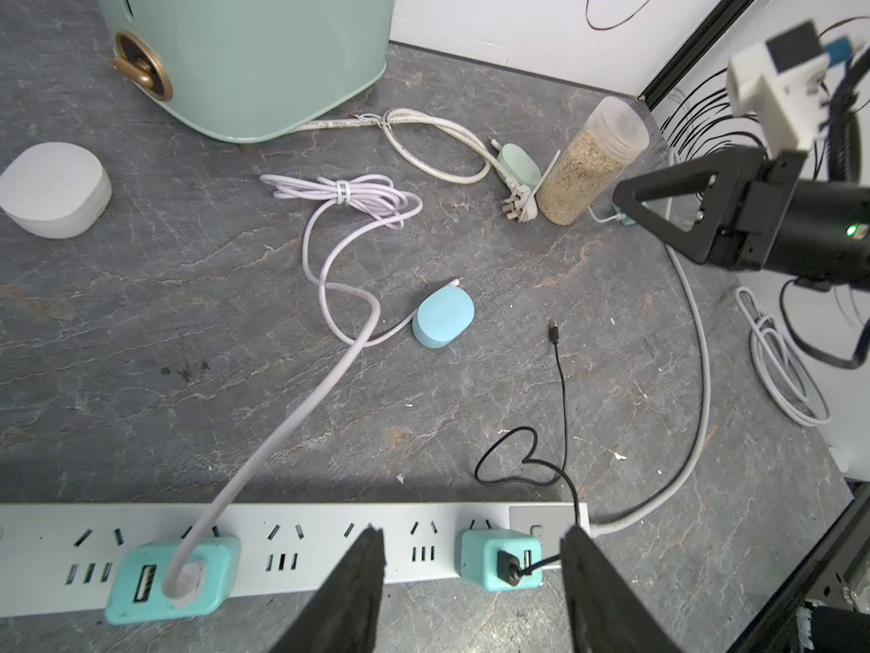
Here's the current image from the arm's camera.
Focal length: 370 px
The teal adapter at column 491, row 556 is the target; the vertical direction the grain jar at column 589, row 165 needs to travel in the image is down.
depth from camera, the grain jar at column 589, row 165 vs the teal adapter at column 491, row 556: farther
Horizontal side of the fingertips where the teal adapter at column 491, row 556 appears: right
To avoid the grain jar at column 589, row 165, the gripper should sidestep left.
